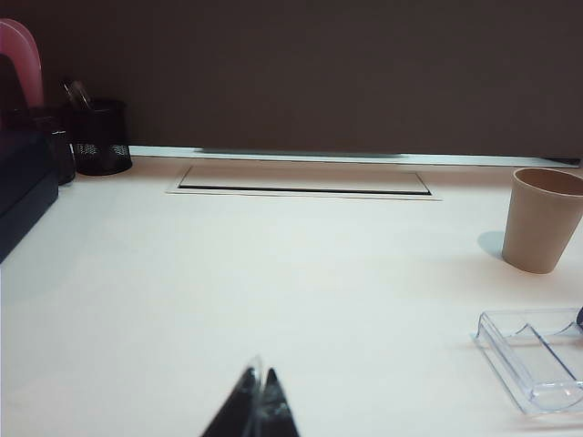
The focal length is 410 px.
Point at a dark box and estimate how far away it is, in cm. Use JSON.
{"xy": [23, 182], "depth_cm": 44.5}
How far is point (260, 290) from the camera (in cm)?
38.3
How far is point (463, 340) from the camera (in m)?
0.33
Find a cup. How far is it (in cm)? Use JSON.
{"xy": [541, 221], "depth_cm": 39.4}
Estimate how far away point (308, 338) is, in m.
0.33
